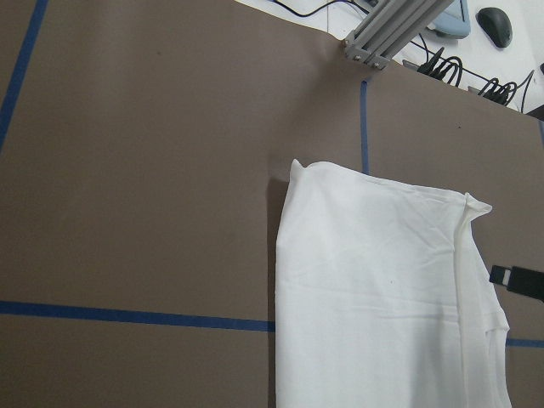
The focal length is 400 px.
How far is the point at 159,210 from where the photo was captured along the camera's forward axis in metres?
0.39

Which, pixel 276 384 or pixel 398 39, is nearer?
pixel 276 384

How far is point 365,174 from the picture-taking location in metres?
0.51

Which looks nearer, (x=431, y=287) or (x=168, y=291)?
(x=168, y=291)

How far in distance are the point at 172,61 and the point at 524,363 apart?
0.59 meters

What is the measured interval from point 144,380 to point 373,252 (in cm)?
28.4

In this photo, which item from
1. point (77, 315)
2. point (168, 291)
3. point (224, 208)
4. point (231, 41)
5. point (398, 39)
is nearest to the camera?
point (77, 315)

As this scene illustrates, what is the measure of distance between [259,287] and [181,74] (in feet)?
0.82

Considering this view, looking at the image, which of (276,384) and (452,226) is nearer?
(276,384)

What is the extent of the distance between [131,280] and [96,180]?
0.326ft

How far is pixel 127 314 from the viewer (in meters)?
0.34

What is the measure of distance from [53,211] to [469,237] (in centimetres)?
51.0

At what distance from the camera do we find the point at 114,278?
1.148 feet

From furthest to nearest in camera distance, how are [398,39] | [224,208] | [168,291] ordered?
[398,39]
[224,208]
[168,291]

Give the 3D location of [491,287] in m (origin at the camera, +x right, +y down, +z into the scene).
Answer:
(0.299, 0.111, 0.538)

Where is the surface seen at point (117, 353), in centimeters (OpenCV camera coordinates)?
(-13.1, 12.4, 33.3)

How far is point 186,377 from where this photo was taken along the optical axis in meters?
0.35

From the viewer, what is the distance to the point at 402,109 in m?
0.58

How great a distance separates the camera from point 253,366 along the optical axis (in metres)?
0.38

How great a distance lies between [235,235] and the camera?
0.41 meters

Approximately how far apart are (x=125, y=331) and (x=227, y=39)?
35.0cm

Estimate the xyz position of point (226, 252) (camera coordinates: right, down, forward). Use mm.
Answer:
(-47, 46, 401)

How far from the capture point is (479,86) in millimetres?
854
